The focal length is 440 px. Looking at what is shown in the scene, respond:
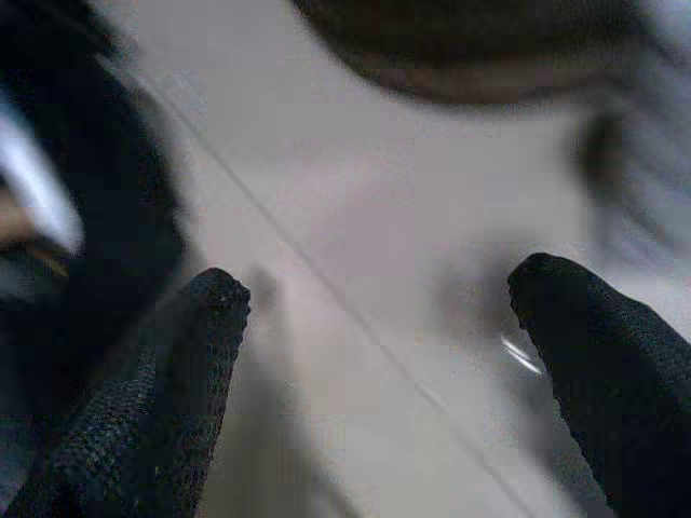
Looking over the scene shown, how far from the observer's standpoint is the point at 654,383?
0.201ft

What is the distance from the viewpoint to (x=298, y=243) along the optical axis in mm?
680

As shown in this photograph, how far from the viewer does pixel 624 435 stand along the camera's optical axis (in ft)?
0.216

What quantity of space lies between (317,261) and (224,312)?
1.900ft

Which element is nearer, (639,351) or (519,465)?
(639,351)

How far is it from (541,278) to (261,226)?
644 mm

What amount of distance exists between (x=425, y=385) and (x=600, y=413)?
53.6 cm

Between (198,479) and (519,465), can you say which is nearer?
(198,479)

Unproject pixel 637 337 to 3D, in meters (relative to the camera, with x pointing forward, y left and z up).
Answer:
(0.068, -0.044, -0.012)

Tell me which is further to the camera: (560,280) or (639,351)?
(560,280)

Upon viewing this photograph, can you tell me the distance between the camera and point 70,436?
5.6 centimetres

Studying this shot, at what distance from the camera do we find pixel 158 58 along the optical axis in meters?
0.843

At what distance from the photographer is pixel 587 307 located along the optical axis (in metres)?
0.078

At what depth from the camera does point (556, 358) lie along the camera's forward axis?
8.5 centimetres

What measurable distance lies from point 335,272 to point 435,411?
23.6cm

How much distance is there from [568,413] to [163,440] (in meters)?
0.070

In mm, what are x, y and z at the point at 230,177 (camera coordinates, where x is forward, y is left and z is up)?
(742, 200, 140)

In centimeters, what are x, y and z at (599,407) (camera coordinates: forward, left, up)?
(7.1, -4.1, -2.4)

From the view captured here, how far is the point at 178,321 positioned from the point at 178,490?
1.02 inches

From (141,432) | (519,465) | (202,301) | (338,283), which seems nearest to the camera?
(141,432)

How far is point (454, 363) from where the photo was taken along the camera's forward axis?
1.889 ft

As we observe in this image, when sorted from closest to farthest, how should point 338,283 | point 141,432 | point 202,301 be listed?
point 141,432 → point 202,301 → point 338,283

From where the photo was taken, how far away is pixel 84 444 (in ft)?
0.180
